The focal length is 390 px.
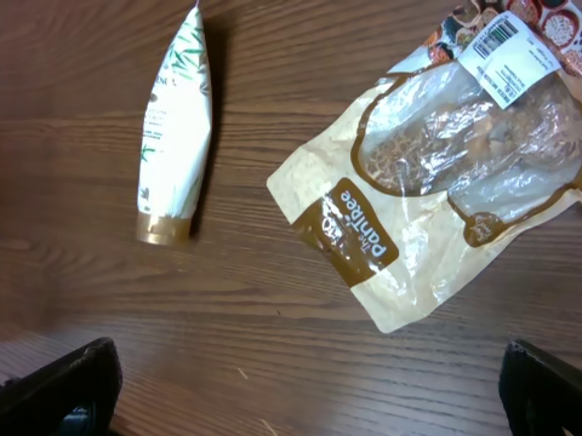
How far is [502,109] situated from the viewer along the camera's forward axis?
0.752 ft

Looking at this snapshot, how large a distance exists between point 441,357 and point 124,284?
339mm

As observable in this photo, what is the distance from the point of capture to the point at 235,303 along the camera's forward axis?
369 millimetres

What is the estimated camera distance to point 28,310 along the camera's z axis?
54.4cm

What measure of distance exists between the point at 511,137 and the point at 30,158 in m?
0.557

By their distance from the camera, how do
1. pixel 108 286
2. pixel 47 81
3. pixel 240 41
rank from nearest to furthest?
pixel 240 41, pixel 108 286, pixel 47 81

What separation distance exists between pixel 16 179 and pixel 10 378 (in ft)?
0.930

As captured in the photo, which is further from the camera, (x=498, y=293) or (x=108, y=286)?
(x=108, y=286)

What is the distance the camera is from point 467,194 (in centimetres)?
24.2

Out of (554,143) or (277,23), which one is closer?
(554,143)

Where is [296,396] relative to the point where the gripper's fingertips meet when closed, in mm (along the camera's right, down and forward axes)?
(1, 121, 246)

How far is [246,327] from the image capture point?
364 millimetres

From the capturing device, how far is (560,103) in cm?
21.2

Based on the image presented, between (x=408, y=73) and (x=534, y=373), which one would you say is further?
(x=408, y=73)

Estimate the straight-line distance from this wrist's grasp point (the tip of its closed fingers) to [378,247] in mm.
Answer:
188

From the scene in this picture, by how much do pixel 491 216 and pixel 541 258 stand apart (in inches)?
1.85

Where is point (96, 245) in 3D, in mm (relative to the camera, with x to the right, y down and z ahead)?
(-226, 32, 466)

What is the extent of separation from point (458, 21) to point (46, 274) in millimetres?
542

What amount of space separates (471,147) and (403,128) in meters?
0.047

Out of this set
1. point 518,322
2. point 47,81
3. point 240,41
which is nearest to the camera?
point 518,322

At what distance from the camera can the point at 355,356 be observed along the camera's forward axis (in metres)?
0.312

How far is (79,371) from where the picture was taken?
81mm

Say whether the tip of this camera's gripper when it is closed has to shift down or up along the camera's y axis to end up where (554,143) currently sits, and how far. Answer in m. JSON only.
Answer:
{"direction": "up", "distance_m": 0.077}

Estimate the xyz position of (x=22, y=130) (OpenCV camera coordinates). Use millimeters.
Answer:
(-355, -117, 533)

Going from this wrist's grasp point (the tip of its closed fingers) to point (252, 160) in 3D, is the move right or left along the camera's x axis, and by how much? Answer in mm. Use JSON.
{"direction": "left", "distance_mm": 37}

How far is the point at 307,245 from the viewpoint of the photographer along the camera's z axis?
32.9 centimetres

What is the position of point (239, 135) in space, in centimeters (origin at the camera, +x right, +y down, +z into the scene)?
(-4.6, -7.5, 35.8)
